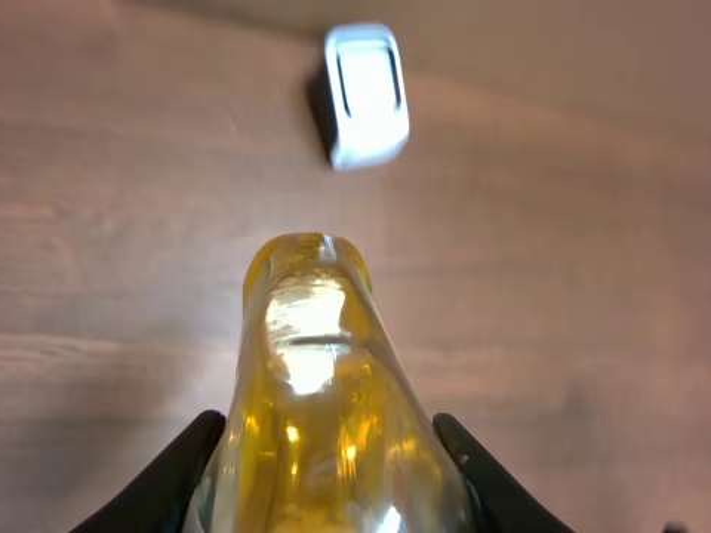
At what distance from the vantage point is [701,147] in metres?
0.86

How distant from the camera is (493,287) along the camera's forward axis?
621mm

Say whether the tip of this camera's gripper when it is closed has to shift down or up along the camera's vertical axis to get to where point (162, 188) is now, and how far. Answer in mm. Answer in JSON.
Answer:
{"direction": "up", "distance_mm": 115}

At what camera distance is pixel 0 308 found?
40.8 centimetres

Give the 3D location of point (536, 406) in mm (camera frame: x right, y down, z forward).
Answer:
(223, 173, 607)

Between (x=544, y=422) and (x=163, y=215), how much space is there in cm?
51.0

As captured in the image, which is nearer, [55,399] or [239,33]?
[55,399]

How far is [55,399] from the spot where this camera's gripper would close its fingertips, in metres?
0.42

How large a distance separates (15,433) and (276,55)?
481 millimetres

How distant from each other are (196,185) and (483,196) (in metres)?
0.37

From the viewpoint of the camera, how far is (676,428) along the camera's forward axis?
0.69 meters

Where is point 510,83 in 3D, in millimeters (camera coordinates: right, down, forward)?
(220, -262, 700)

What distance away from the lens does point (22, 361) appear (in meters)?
0.41

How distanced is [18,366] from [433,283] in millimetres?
437

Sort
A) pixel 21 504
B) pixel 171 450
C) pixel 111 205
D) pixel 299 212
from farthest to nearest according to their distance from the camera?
pixel 299 212 > pixel 111 205 > pixel 21 504 > pixel 171 450

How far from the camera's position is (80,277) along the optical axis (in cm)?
44.0

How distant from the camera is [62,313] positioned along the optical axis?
0.43 m

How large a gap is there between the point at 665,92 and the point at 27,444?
1.00 metres

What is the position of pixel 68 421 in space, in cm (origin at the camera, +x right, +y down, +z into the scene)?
(-25.5, 13.8, 41.0)

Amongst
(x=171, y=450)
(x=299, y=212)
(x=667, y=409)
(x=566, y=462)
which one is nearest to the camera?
(x=171, y=450)

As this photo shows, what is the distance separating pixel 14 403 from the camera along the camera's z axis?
397mm

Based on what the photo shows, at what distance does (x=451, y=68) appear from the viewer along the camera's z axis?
665mm

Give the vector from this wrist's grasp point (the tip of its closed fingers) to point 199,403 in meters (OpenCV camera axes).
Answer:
(-0.145, 0.099, 0.361)

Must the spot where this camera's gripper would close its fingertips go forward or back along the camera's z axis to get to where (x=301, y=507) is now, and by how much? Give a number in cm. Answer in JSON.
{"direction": "back", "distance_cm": 3.3}

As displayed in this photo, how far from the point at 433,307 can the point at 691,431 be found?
1.427 ft

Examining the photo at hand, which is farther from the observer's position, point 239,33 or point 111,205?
point 239,33

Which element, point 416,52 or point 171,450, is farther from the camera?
point 416,52
